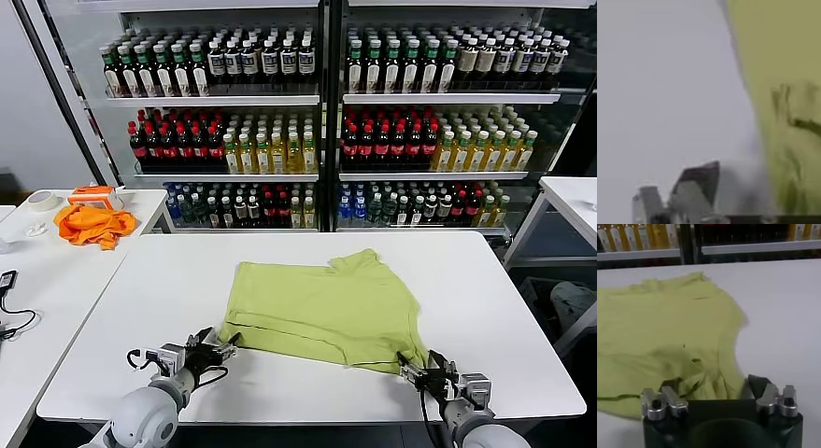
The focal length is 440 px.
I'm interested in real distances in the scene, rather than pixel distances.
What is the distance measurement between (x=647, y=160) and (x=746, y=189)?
0.199 feet

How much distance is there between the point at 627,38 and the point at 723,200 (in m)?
0.183

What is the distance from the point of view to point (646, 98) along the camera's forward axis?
30.2 cm

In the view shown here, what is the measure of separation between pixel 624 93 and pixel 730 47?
0.088 m

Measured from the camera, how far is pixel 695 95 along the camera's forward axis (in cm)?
29.9

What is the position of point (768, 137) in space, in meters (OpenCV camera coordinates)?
(0.035, 0.015, 0.258)

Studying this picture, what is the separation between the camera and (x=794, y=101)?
27.6 centimetres

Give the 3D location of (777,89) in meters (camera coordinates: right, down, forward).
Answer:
(0.046, -0.015, 0.291)

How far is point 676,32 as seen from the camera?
0.363 m

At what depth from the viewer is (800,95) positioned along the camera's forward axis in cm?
27.9

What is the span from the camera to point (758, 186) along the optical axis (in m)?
0.236

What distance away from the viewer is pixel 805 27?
13.74 inches

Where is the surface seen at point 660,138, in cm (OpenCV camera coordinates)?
(-2.8, 1.5, 27.1)

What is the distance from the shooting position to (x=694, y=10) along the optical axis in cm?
39.2

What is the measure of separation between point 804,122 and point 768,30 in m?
0.112

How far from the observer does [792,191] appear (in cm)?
22.8
